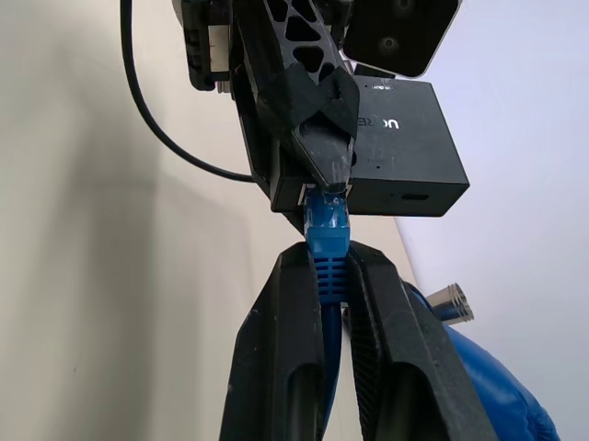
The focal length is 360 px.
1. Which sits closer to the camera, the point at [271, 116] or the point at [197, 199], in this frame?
The point at [271, 116]
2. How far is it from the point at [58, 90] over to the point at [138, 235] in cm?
10.2cm
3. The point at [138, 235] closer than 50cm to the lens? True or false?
True
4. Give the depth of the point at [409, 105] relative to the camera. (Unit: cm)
12.8cm
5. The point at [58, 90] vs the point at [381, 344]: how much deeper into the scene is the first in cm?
15.8cm
